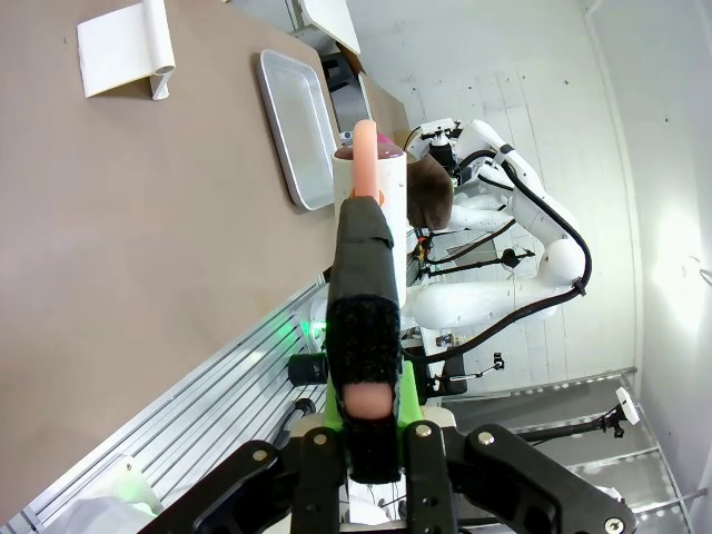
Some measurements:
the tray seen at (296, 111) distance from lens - 86.5 cm
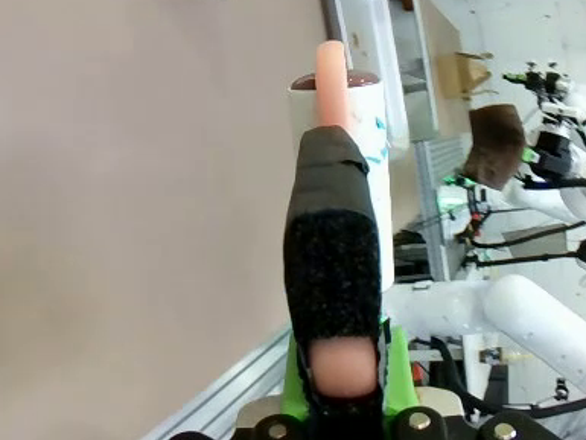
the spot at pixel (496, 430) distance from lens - 10.0 cm
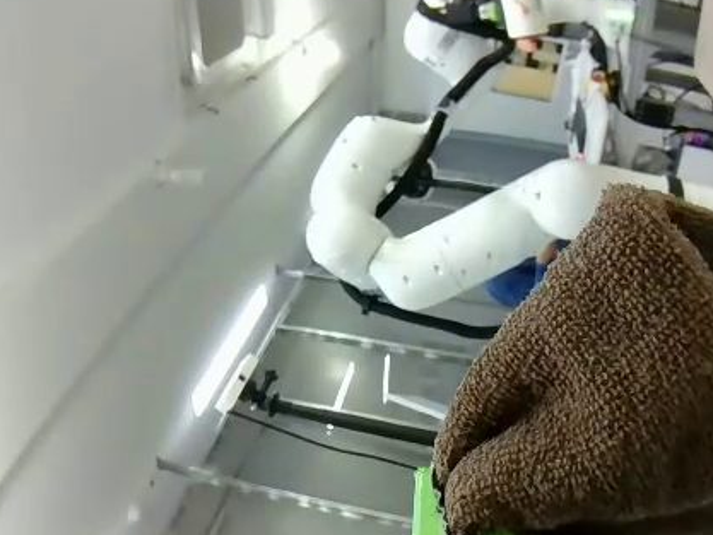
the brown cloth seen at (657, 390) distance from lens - 9.7 cm
